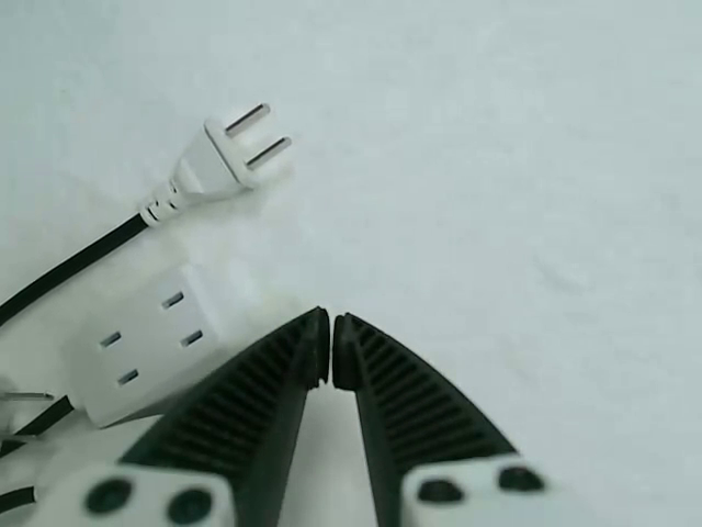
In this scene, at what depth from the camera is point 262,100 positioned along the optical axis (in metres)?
0.167

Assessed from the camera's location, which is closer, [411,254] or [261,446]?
[261,446]

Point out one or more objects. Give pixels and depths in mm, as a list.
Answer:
- white double socket [148,344]: 140 mm
- loose two-prong plug [225,154]: 152 mm

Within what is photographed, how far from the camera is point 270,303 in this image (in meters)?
0.159

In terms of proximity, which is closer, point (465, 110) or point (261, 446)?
point (261, 446)

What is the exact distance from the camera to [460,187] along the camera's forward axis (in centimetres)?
15.7

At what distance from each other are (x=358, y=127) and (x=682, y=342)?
11.6cm

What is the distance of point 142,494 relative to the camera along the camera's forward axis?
7.4 centimetres

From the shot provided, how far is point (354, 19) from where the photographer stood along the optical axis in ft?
0.547

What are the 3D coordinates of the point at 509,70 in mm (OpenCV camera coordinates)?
(52, -60, 159)

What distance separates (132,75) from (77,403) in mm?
110

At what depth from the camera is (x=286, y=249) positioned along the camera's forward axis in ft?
0.526

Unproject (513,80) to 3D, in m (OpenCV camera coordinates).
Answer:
(0.054, -0.056, 0.159)

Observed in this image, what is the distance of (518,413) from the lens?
14.8 centimetres

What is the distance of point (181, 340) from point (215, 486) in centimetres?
6.8

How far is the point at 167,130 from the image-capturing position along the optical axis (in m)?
0.168

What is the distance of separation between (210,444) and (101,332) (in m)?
0.074
